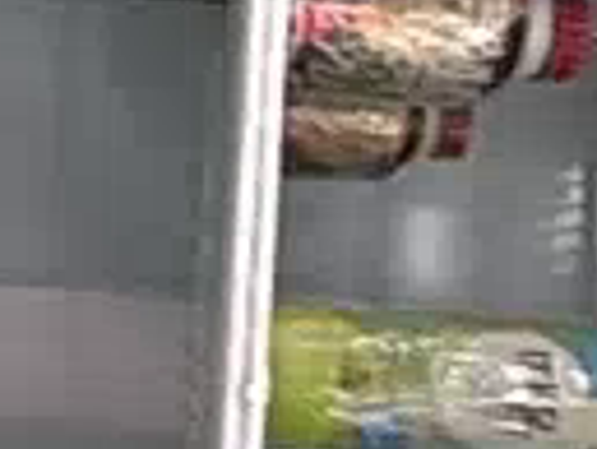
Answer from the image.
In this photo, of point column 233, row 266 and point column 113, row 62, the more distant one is point column 113, row 62.
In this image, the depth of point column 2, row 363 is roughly 624 millimetres.
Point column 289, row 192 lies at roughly 673 millimetres from the camera.
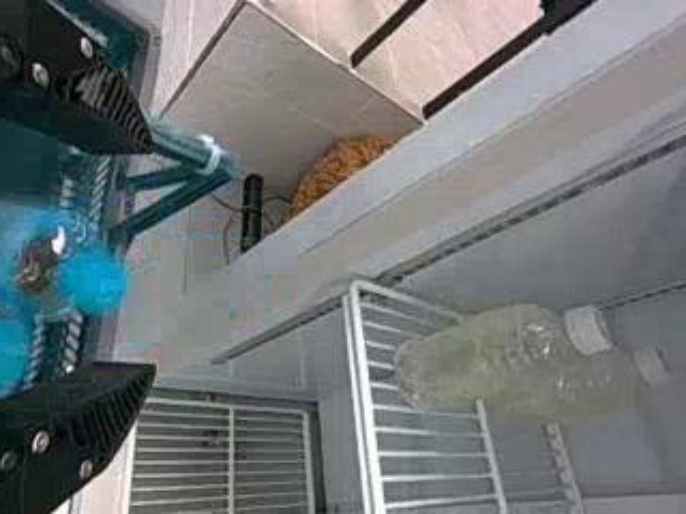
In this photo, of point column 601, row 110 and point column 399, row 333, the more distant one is point column 399, row 333.
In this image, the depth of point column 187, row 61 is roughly 1069 millimetres.
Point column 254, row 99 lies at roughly 1145 millimetres from the camera.
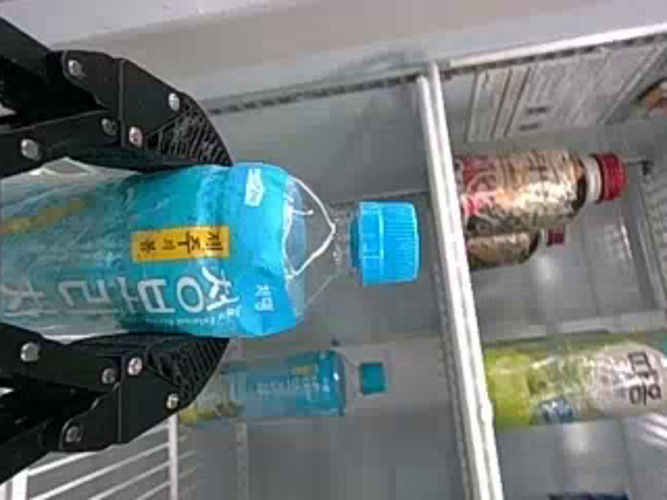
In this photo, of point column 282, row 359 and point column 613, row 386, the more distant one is point column 282, row 359.
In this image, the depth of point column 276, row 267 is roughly 156 millimetres.
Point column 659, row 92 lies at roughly 370 millimetres from the camera.
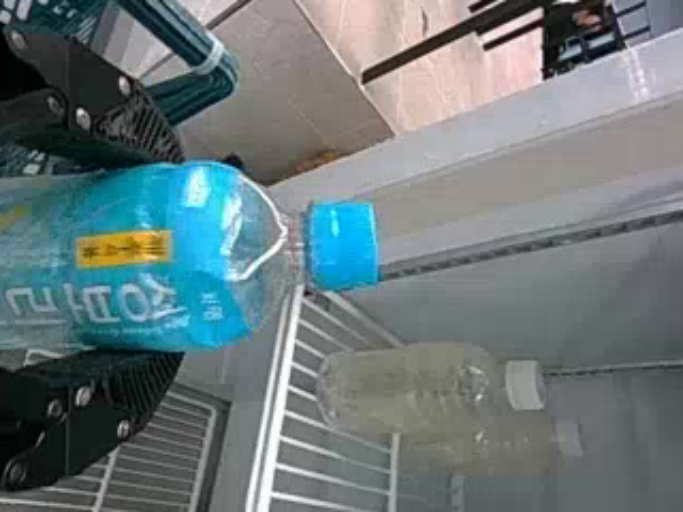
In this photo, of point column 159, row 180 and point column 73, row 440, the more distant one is point column 159, row 180.
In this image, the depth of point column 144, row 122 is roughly 162 millimetres.
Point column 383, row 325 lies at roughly 456 millimetres from the camera.
